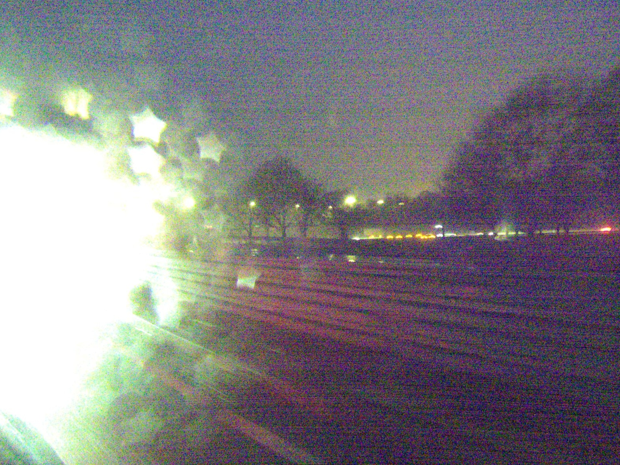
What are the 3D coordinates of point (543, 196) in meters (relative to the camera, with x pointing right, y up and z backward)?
(14.37, 2.17, -23.31)

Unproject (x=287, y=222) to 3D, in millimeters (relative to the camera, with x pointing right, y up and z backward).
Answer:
(-3188, 1359, -53958)

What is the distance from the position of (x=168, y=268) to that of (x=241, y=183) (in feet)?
191

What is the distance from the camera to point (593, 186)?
2423cm

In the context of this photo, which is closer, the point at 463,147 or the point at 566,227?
the point at 463,147

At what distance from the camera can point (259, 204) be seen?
181 ft

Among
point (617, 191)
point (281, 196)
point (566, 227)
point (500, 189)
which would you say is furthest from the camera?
point (281, 196)

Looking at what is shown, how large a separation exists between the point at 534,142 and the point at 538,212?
6056 mm

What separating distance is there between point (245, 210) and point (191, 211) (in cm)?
2740

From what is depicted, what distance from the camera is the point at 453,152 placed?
95.7 ft

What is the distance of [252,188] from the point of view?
58.2m

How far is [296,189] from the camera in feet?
180

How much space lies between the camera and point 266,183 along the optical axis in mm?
55179

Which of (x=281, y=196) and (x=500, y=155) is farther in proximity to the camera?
(x=281, y=196)

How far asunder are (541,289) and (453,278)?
624 millimetres

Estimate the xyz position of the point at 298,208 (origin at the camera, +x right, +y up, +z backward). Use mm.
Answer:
(-1585, 3317, -54535)

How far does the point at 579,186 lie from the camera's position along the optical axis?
24158 mm

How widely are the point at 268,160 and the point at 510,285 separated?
180ft

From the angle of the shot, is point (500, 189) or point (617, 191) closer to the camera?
point (500, 189)

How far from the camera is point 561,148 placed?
24500 millimetres

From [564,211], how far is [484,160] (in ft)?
22.2

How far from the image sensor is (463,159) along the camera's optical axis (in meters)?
28.0

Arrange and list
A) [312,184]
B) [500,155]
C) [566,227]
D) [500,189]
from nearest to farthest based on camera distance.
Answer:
[500,155], [500,189], [566,227], [312,184]
